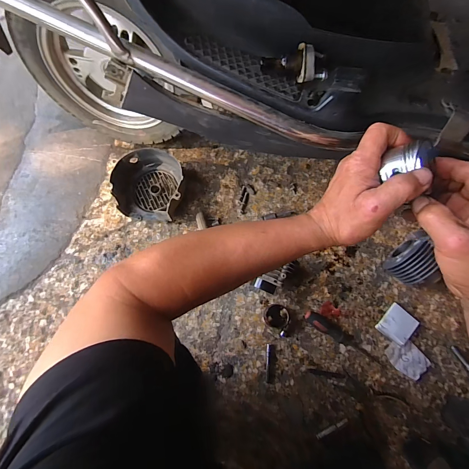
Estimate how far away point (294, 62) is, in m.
0.312
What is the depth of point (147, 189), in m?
0.681
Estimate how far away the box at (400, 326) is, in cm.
65.1
